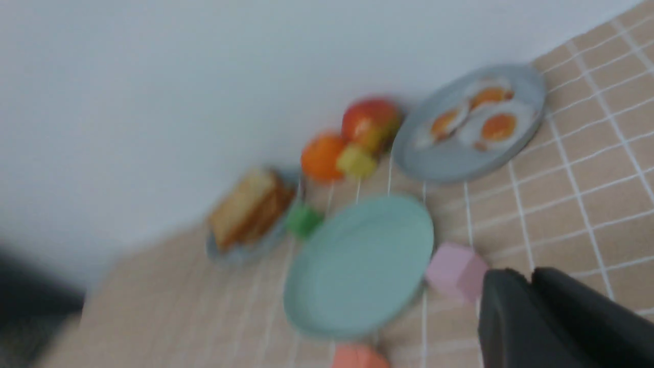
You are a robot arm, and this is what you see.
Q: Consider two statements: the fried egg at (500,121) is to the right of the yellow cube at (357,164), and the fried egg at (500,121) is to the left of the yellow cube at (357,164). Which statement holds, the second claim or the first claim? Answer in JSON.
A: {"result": "the first claim"}
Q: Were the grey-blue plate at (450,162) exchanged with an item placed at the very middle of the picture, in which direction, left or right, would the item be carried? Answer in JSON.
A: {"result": "right"}
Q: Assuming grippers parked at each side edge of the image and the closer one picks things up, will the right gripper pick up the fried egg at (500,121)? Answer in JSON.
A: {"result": "yes"}
